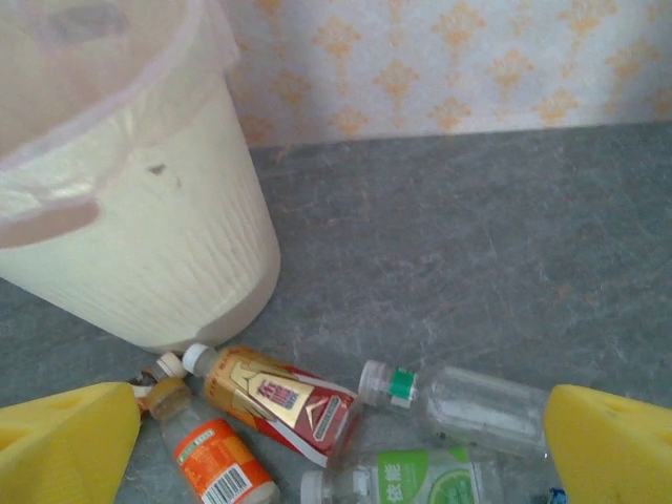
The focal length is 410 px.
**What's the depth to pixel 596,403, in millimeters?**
about 79 millimeters

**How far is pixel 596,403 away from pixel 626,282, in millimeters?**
about 447 millimeters

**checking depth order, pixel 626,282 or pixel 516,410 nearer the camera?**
pixel 516,410

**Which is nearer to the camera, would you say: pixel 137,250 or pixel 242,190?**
pixel 137,250

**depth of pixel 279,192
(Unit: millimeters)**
about 583 millimeters

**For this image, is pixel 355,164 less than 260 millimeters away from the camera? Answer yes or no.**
no

